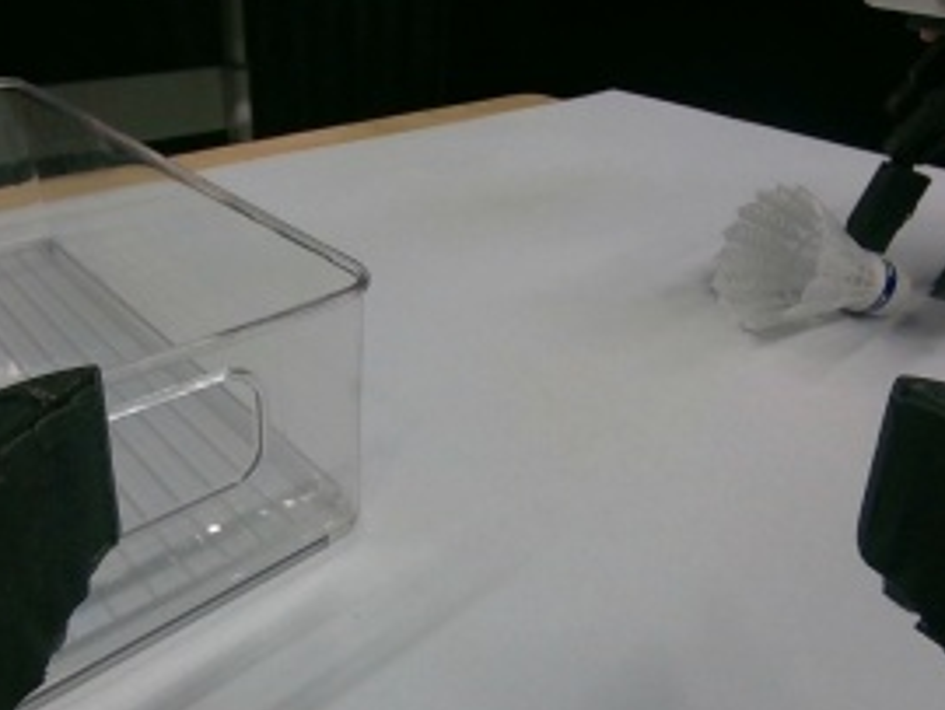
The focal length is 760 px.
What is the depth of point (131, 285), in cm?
30.6
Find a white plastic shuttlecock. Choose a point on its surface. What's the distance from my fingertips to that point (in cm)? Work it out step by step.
Where the fingertips would meet: pixel (481, 421), depth ≈ 11.4 cm
White plastic shuttlecock: pixel (796, 274), depth ≈ 32.5 cm
Forward = object depth − fingertip depth = 32.5 − 11.4 = 21.1 cm
Right of the fingertips ≈ 15.3 cm
Down from the fingertips ≈ -4.9 cm
Distance = √(forward² + right² + down²) = √(21.1² + 15.3² + (-4.9)²) = 26.5 cm
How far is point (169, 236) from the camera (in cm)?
25.6
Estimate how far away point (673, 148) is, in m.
0.566
